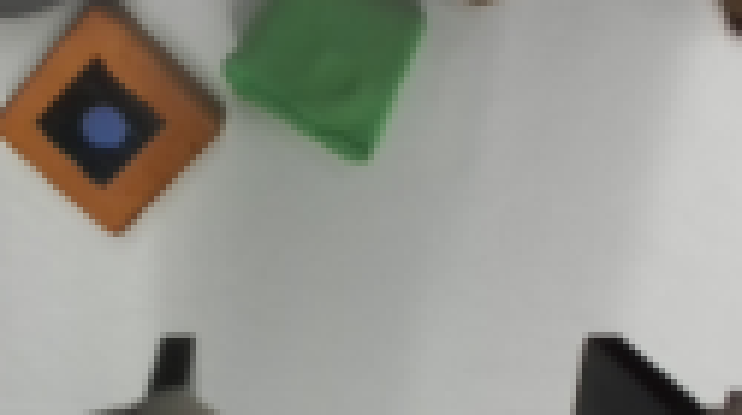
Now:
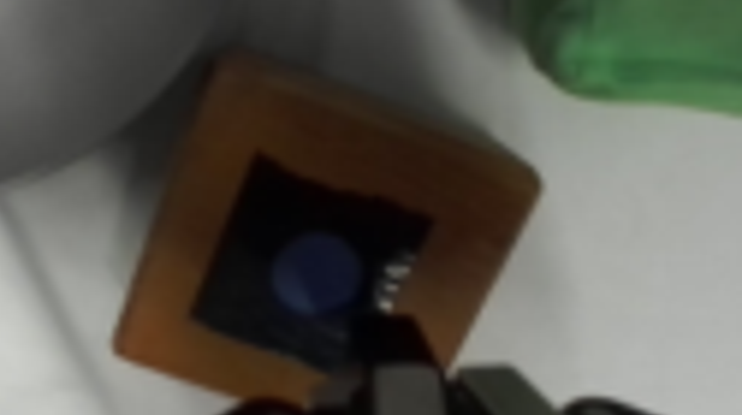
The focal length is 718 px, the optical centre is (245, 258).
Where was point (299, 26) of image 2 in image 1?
[149, 8]
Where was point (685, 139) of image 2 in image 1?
[311, 145]
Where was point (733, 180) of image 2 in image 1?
[326, 175]
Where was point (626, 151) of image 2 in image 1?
[282, 139]
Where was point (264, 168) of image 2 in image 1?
[97, 64]
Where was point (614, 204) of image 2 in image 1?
[269, 163]
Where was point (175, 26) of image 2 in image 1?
out of view
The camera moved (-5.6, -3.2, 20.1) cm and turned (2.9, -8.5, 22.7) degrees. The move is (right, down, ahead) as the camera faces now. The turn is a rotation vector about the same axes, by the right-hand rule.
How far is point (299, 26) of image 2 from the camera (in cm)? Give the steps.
Match in image 1: (149, 8)
Lens distortion: small
With the camera's turn undone = (149, 8) rotated by (-2.9, 8.5, -22.7) degrees = (175, 85)
Disparity in x = 175 − 299 = -124 px
Pixels from centre = 175 − 245 = -70 px
Depth = (focal length × move right − pixels from centre × move ahead) / disparity = (718 × (-5.6) − (-70) × 20.1) / (-124) = (-4020.8 − (-1407)) / (-124) = -2613.8 / (-124) = 21.1 cm
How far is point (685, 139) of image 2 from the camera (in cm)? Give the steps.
Match in image 1: (311, 145)
Lens distortion: small
With the camera's turn undone = (311, 145) rotated by (-2.9, 8.5, -22.7) degrees = (374, 141)
Disparity in x = 374 − 685 = -311 px
Pixels from centre = 374 − 245 = 129 px
Depth = (focal length × move right − pixels from centre × move ahead) / disparity = (718 × (-5.6) − 129 × 20.1) / (-311) = (-4020.8 − 2592.9) / (-311) = -6613.7 / (-311) = 21.3 cm
